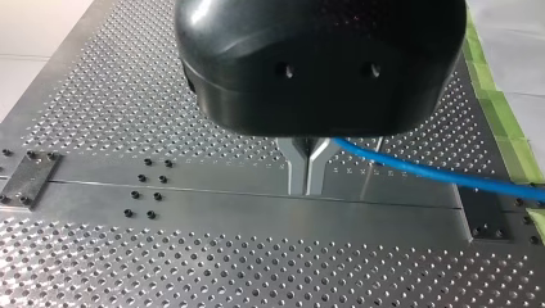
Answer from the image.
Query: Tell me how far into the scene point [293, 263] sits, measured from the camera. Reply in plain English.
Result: Depth: 47.7 centimeters.
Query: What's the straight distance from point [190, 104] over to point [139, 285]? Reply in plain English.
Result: The distance is about 32.1 centimeters.
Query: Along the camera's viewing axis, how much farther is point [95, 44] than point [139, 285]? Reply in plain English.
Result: Something like 31.9 centimeters.
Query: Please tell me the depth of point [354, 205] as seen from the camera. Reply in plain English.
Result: Estimated at 53.3 centimeters.
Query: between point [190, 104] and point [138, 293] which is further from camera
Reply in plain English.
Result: It would be point [190, 104].
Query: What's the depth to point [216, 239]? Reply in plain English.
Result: Its depth is about 49.5 centimeters.
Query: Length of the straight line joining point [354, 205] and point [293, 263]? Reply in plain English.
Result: Looks like 12.1 centimeters.
